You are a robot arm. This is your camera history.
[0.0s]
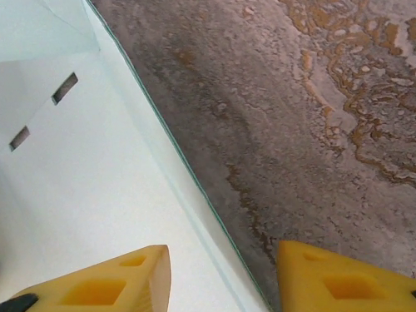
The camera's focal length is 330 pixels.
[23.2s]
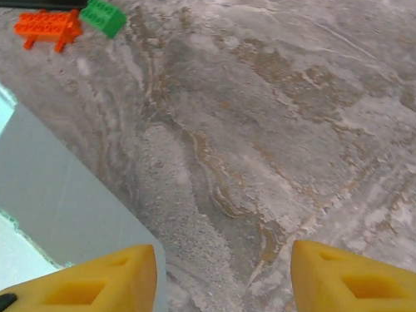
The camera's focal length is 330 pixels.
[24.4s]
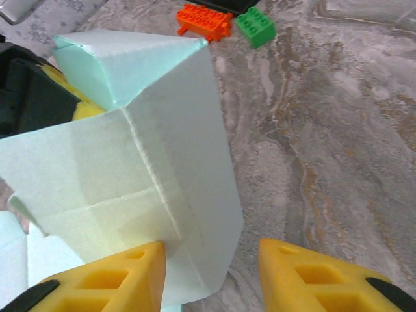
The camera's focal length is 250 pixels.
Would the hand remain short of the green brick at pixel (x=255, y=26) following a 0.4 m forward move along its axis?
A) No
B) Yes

A

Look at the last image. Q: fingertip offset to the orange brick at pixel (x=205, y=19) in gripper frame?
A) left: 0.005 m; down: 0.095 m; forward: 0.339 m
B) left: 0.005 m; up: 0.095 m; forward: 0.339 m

B

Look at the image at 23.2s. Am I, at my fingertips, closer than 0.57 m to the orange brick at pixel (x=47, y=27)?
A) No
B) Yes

B

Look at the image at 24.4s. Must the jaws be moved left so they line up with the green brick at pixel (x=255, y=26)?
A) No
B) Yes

A

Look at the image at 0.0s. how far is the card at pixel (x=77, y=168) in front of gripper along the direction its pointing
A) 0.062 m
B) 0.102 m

A

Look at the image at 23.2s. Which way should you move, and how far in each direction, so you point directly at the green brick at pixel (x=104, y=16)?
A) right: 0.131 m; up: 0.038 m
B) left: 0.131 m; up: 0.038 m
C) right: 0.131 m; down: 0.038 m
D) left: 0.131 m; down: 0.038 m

B

